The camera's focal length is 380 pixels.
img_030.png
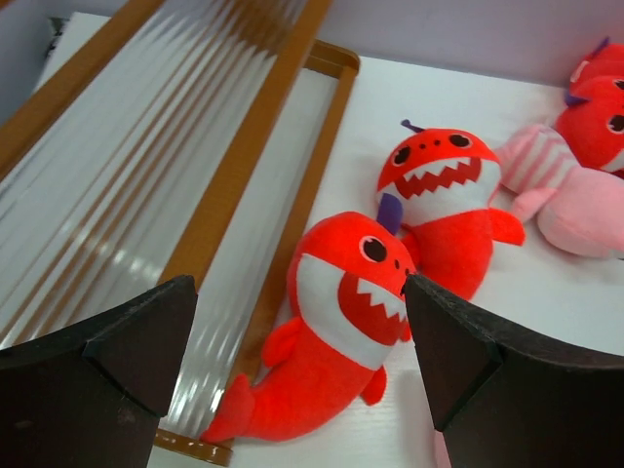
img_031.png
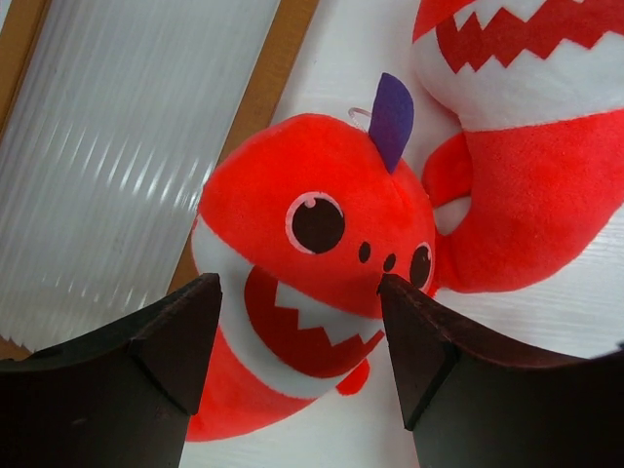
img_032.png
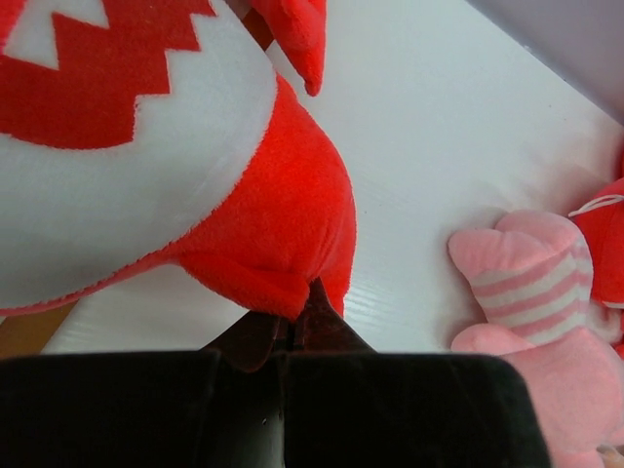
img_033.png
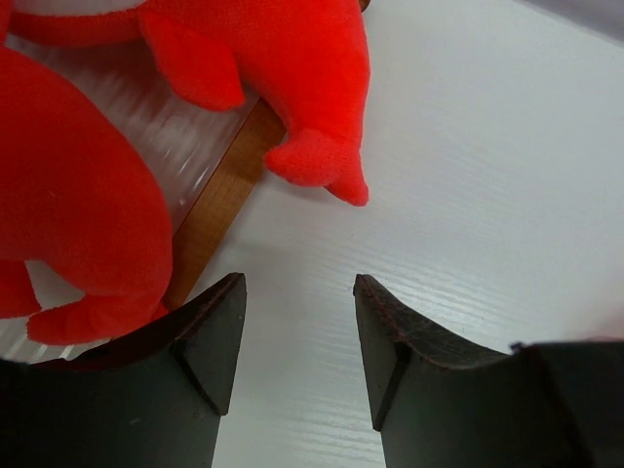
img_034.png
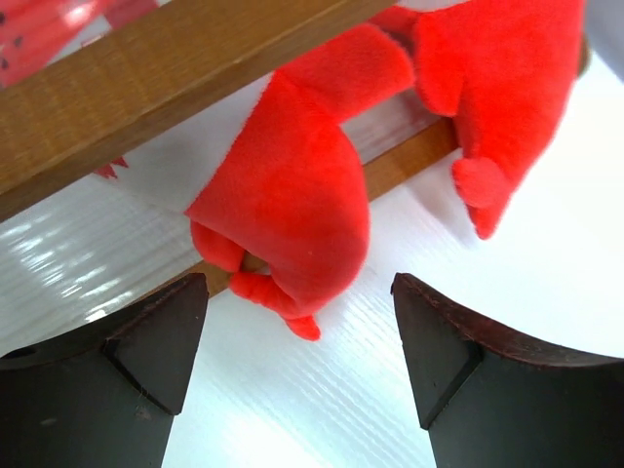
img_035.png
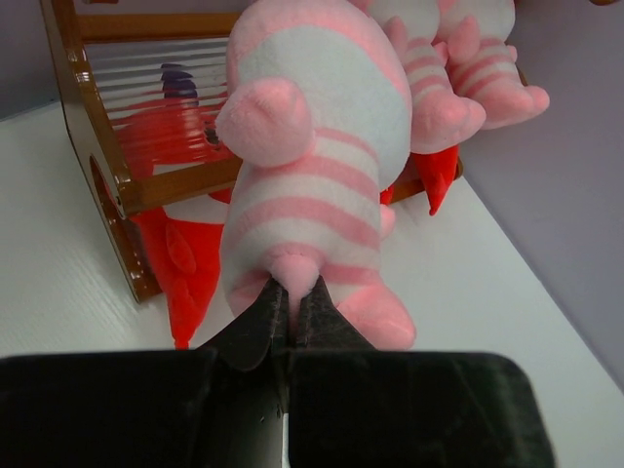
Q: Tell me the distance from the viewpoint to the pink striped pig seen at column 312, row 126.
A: 14 cm
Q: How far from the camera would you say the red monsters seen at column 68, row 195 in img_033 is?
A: 12 cm
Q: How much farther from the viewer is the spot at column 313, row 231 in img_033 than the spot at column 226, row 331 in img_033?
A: 10 cm
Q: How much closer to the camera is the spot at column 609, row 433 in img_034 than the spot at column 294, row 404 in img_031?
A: 14 cm
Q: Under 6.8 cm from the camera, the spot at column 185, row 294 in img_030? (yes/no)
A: no
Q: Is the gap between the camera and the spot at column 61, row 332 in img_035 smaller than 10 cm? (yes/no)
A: no
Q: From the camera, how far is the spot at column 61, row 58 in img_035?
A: 24 cm
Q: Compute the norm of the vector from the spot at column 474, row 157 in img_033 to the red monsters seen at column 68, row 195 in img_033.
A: 21 cm
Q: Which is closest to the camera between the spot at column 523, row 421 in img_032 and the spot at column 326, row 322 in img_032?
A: the spot at column 523, row 421 in img_032
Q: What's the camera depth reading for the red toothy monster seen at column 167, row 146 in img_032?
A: 8 cm
